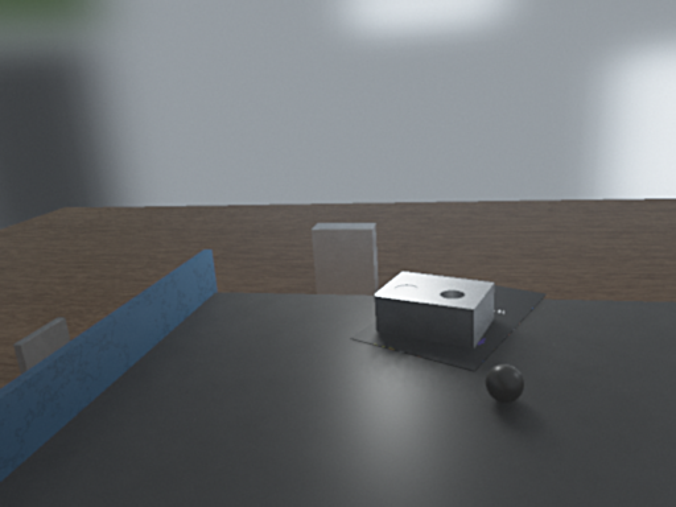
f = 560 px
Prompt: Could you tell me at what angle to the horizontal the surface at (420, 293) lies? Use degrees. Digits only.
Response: 3

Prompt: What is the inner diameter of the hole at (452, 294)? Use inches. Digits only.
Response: 2

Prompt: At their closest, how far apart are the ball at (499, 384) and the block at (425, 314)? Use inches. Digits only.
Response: 6

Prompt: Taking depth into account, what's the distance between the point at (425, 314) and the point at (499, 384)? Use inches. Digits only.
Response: 10

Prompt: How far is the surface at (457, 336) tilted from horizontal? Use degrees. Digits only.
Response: 90

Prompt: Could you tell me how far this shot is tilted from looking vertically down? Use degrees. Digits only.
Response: 73

